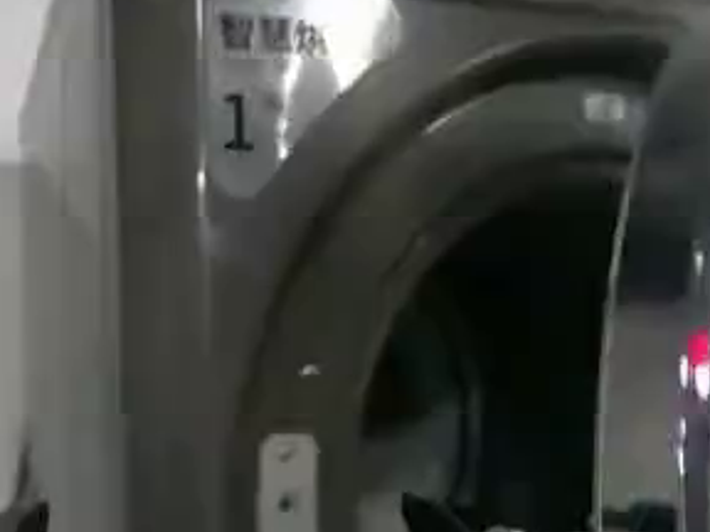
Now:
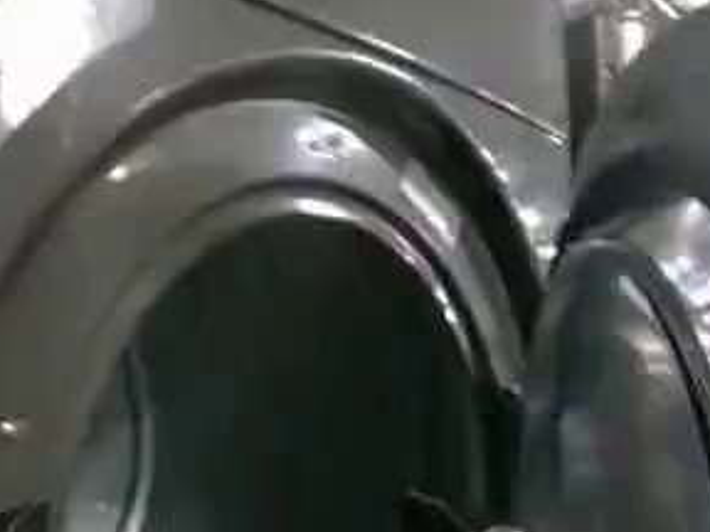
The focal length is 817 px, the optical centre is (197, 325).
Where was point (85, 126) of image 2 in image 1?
[353, 132]
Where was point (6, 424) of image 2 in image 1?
[307, 367]
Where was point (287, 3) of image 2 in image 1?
out of view
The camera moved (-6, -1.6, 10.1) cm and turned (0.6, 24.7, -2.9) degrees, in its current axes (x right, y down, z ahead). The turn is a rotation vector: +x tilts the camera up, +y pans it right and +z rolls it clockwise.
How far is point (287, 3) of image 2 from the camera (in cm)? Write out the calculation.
In image 1: out of view, so can't triangulate
Estimated depth ≈ 48.2 cm
